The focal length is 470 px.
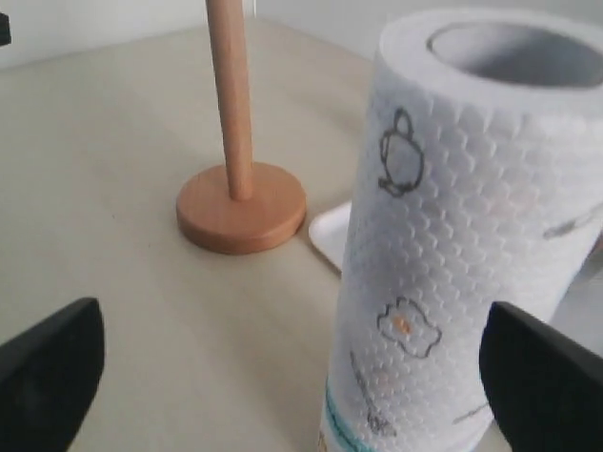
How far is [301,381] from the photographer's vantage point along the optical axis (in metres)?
0.330

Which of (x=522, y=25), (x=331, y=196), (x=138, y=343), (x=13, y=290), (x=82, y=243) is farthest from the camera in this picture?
(x=331, y=196)

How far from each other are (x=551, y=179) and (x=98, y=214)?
441 mm

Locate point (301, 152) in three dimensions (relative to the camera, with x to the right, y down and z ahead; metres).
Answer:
(0.000, -0.092, 0.578)

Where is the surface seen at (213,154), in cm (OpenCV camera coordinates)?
(-10.6, -8.7, 56.5)

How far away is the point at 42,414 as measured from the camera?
0.309 ft

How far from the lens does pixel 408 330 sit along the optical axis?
16.2 centimetres

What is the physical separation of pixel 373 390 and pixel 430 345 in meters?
0.039

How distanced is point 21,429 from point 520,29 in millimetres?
174

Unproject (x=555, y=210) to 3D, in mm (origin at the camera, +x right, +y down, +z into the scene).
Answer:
(64, -4, 120)

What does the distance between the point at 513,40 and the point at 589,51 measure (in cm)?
2.4

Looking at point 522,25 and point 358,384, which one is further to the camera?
point 358,384

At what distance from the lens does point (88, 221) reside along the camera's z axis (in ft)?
1.507

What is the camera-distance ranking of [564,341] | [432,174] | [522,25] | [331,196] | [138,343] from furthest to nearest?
[331,196], [138,343], [522,25], [432,174], [564,341]

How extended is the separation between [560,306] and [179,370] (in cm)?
30.7

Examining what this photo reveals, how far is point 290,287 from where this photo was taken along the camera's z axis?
398 mm

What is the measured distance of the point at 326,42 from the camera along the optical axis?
901 mm

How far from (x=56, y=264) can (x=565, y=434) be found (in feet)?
1.358

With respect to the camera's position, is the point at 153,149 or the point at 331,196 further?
the point at 153,149

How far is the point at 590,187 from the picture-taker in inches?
4.57

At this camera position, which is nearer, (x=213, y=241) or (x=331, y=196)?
(x=213, y=241)

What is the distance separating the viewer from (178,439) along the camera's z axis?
297 millimetres

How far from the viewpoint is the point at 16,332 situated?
0.355m
